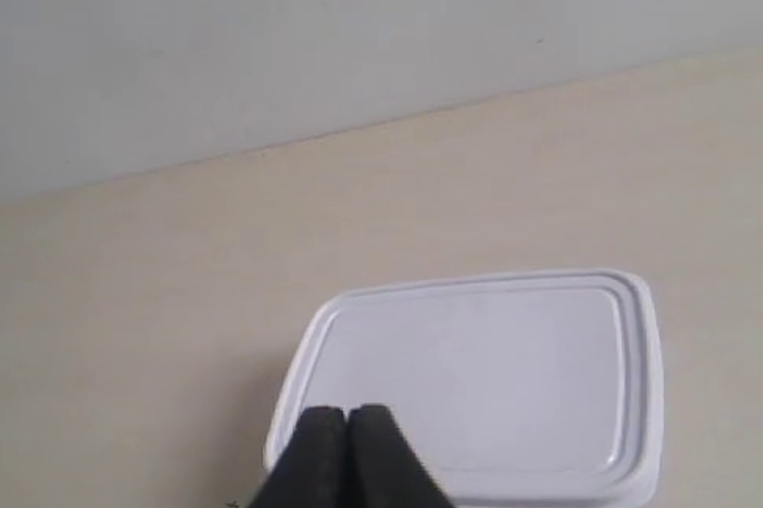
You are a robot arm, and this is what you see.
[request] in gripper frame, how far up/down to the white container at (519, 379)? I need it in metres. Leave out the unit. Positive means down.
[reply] +0.115
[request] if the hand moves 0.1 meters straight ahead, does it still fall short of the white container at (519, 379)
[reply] Yes.
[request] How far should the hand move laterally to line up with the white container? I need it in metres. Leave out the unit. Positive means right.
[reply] +0.087
